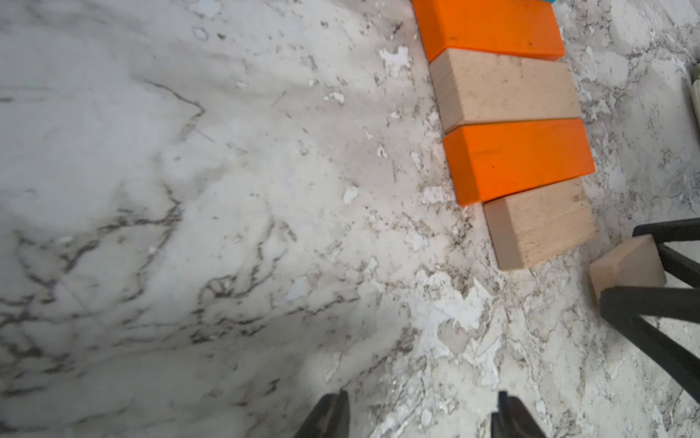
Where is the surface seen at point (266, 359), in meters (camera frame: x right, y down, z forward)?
(-0.022, 0.036, 0.106)

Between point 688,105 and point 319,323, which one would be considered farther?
point 688,105

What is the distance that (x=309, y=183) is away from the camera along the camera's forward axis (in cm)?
11.9

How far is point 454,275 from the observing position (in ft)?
0.450

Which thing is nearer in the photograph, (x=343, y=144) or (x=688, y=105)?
(x=343, y=144)

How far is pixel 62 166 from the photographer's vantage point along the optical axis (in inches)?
3.78

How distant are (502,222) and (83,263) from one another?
0.434 feet

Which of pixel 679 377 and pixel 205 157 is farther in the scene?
pixel 679 377

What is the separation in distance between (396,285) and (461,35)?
0.099m

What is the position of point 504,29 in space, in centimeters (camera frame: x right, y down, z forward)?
(7.2, -8.3, 15.3)

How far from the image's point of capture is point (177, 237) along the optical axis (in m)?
0.103

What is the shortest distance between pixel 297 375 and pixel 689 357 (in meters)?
0.159

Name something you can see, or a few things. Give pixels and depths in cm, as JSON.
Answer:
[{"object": "tan rectangle", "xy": [539, 228], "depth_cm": 14.1}, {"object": "orange bar", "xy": [486, 18], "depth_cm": 14.8}, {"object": "tan bar", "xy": [506, 91], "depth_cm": 14.6}]

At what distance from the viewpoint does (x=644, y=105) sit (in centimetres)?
23.5

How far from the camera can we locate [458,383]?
13.0 centimetres

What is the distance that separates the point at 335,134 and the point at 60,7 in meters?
0.074

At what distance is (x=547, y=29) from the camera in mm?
168

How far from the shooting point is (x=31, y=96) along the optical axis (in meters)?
0.096
